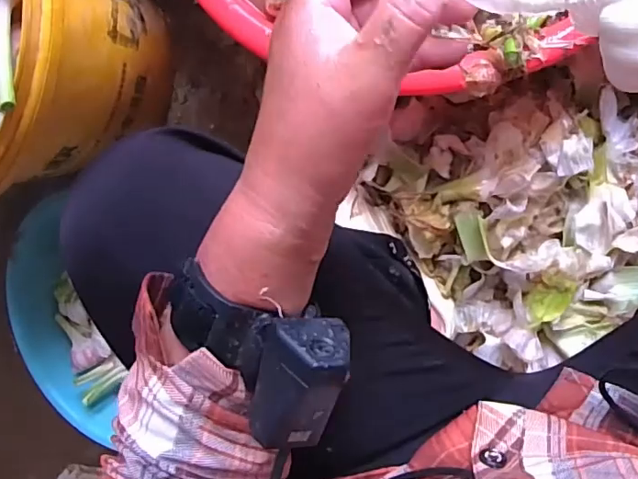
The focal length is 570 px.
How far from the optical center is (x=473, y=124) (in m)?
0.598

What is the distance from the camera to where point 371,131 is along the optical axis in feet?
0.707

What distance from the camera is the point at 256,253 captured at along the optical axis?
239mm

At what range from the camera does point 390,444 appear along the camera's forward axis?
388mm

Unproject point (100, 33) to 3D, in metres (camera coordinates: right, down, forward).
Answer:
(-0.251, -0.198, 0.555)

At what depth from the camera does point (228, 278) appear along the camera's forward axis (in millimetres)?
246

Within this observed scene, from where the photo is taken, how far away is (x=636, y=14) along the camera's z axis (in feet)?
0.599

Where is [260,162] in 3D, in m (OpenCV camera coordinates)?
(-0.024, -0.030, 0.232)

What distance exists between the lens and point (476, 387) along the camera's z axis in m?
0.398

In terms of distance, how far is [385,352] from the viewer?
1.229ft

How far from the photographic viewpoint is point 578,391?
1.270 feet

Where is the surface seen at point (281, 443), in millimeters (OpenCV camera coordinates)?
(-24, 95, 257)
